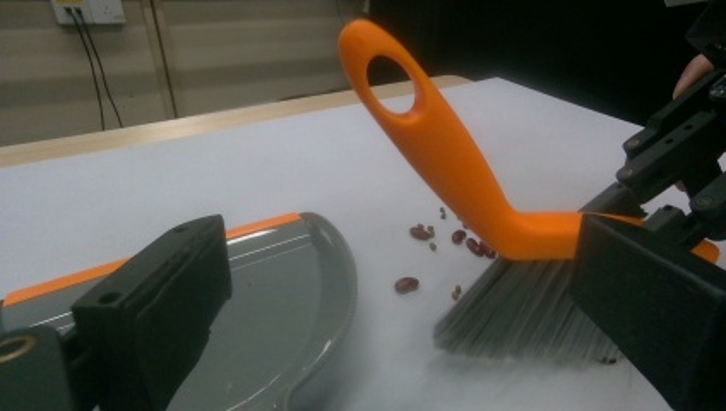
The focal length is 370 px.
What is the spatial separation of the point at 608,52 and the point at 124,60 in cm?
145.4

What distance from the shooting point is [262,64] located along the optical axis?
1.500 m

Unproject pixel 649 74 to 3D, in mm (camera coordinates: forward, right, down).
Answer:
(880, 684, -314)

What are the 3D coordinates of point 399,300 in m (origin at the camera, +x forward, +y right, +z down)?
(0.233, 0.023, 0.059)

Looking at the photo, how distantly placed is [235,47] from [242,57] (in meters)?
0.044

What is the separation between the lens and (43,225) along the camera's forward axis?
0.864 feet

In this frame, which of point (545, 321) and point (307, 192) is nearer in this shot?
point (545, 321)

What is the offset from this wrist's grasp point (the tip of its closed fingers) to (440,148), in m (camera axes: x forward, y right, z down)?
(0.024, 0.019, -0.029)

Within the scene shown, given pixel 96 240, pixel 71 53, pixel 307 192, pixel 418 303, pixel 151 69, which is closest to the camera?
pixel 418 303

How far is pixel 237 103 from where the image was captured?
152.1cm

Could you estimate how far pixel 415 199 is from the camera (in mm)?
328

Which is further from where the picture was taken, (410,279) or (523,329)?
(410,279)

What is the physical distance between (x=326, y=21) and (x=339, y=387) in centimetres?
162.2

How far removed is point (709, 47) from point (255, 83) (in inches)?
61.00

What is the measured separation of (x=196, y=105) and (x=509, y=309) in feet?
4.940

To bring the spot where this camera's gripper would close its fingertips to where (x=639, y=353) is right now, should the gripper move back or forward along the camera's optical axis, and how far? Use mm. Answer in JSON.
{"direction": "back", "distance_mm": 43}

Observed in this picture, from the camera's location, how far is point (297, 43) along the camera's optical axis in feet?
5.032

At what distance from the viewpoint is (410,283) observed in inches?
9.60

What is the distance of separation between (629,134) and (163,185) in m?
0.566

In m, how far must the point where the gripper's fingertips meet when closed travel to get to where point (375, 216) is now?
0.190

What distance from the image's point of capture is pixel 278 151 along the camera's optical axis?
381mm

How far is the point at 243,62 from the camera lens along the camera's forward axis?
1.456 m

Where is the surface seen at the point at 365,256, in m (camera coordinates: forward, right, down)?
(0.264, 0.002, 0.036)

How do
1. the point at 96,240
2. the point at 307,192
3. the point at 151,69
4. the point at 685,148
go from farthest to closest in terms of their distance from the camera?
the point at 151,69
the point at 307,192
the point at 96,240
the point at 685,148

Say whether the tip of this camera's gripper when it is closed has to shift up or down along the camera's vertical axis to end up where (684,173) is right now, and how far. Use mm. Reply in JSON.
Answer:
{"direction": "up", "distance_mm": 23}

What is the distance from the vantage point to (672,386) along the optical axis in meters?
0.063
